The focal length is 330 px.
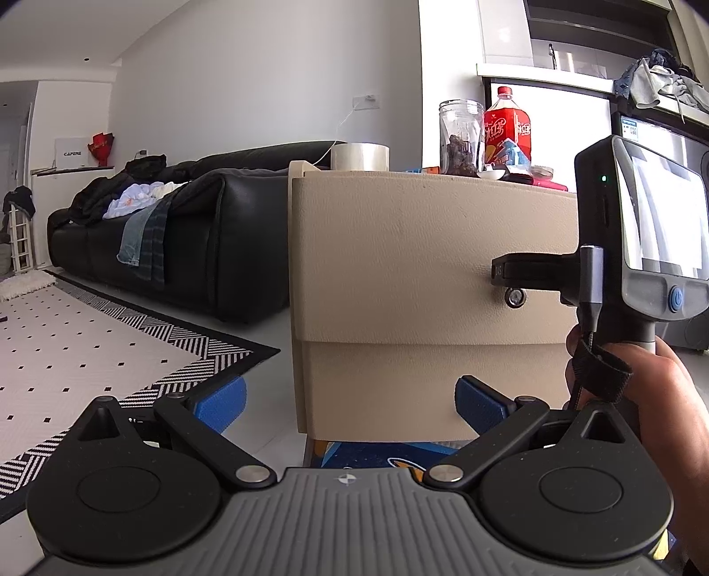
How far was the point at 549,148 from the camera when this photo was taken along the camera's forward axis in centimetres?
92.0

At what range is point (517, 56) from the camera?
1120 millimetres

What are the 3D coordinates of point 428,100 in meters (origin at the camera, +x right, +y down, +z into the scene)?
(0.320, -0.802, 1.157)

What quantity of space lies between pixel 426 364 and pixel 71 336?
1.241 meters

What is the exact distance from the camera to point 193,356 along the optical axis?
86.0 centimetres

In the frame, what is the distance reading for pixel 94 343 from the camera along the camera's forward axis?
0.870m

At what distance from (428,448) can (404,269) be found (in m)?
0.383

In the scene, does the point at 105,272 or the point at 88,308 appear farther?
the point at 105,272

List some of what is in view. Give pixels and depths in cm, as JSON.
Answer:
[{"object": "patterned rug", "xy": [89, 354], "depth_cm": 78.9}, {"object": "black sofa", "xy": [177, 231], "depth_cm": 101.8}, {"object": "beige leather-look bedside cabinet", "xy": [399, 247], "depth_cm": 32.5}]

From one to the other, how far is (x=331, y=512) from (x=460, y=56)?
4.913 ft

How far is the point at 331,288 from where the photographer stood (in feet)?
1.123

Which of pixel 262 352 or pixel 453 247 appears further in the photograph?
pixel 262 352

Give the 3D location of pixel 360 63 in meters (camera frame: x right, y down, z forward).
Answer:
(0.059, -1.424, 1.656)

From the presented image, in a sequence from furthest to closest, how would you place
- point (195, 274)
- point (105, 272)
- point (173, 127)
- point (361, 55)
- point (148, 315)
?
point (173, 127) → point (361, 55) → point (105, 272) → point (148, 315) → point (195, 274)

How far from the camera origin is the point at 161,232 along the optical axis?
1.036 meters

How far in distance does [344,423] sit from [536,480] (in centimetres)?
36.8

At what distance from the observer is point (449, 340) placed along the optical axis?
35.0cm

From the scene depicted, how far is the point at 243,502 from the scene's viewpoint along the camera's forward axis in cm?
4.9
